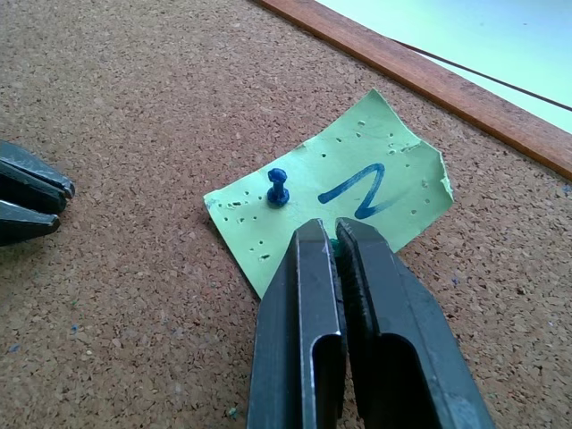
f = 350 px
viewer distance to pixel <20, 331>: 9.5 cm
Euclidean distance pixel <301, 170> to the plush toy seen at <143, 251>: not in frame
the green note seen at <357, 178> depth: 12.0 cm
